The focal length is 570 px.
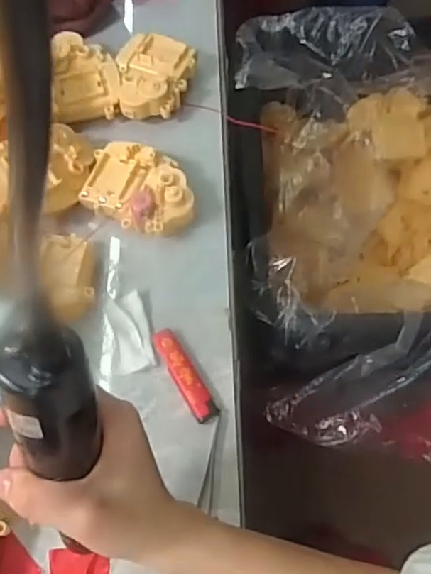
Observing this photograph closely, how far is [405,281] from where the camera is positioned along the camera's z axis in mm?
705

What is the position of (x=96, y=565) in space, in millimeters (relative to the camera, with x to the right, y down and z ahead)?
(-81, 188, 377)

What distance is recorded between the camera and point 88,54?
564mm

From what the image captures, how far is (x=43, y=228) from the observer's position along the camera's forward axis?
48.9 cm

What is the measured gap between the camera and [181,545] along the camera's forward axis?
0.947 feet

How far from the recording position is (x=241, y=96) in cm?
68.5

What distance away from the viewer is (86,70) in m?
0.548

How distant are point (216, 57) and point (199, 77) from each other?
0.043 m

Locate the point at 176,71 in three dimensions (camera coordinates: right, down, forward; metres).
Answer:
(-0.039, -0.208, 0.556)

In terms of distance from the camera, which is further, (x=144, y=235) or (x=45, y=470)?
(x=144, y=235)

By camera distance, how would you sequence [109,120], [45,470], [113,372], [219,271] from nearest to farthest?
[45,470], [113,372], [219,271], [109,120]

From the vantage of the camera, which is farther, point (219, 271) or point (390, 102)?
point (390, 102)

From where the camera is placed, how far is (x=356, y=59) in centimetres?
69.3

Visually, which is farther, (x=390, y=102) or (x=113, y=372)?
(x=390, y=102)

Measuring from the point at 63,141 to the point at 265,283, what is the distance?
0.227 m

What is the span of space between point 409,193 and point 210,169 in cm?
35.4

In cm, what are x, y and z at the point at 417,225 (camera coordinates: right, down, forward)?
(26.7, -8.1, 77.3)

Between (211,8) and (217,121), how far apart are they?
16.5 centimetres

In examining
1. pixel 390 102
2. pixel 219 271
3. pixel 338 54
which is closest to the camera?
pixel 219 271

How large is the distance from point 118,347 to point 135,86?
25.2 cm

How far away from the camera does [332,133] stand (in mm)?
745

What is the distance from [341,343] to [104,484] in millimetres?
327

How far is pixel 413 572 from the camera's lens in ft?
1.077
